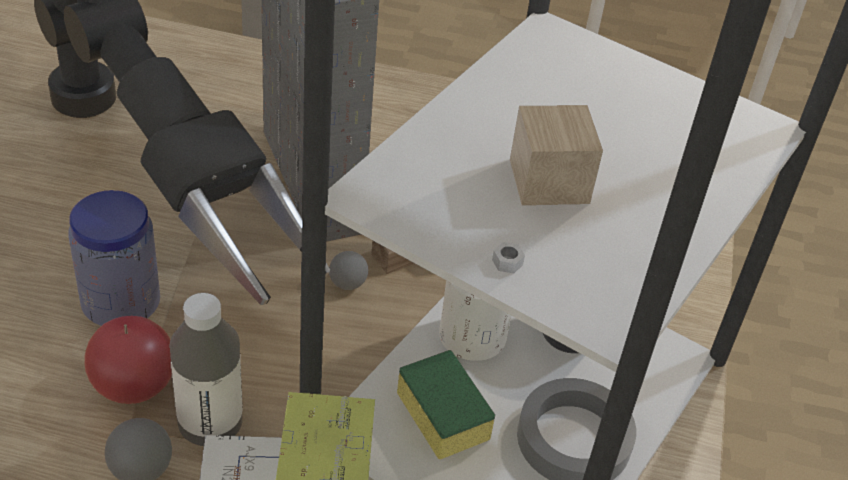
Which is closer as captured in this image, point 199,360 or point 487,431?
point 199,360

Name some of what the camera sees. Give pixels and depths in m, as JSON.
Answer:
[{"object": "sponge", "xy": [445, 404], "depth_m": 1.068}, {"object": "block", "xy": [555, 154], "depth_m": 0.853}]

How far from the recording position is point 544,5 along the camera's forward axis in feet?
3.482

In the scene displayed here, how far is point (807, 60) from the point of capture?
9.123 ft

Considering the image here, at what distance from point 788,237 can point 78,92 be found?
4.892 ft

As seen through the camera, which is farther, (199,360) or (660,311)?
(199,360)

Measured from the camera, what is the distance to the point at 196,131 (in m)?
1.096

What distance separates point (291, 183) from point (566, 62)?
0.396 meters

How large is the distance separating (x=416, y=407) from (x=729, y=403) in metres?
1.093

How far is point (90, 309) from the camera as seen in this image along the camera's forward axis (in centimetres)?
114.3

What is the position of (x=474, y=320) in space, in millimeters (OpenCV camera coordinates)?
(47, 75, 1108)

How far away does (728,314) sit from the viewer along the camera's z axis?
113.9 centimetres

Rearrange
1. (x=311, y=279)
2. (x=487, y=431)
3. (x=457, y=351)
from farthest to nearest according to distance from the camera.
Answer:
(x=457, y=351)
(x=487, y=431)
(x=311, y=279)

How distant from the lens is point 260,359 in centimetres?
114.5

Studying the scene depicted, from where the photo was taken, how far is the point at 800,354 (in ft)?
6.968

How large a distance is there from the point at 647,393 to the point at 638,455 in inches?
2.95

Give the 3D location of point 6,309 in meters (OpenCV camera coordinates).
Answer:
(-0.407, 0.068, 1.165)

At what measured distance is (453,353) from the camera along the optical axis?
1.111 metres
